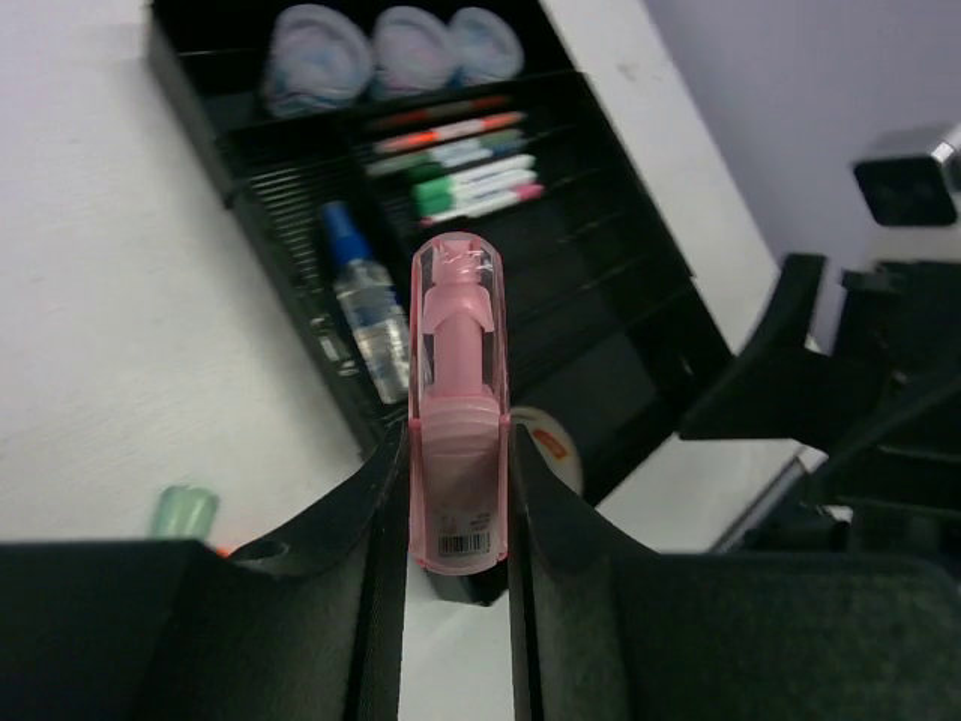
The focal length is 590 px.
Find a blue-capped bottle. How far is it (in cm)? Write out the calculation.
Position in the image: (362, 281)
Opposite edges: (344, 310), (393, 289)
Apparent size = sqrt((393 - 344)**2 + (310 - 289)**2) = 53 px
Physical size ~ 3.3 cm
Depth = focal length * physical size / apparent size = 590 * 3.3 / 53 = 36.7 cm
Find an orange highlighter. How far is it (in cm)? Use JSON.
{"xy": [412, 141], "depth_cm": 43.0}
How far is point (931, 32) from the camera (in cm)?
55.4
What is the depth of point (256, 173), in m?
0.36
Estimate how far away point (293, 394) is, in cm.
34.7
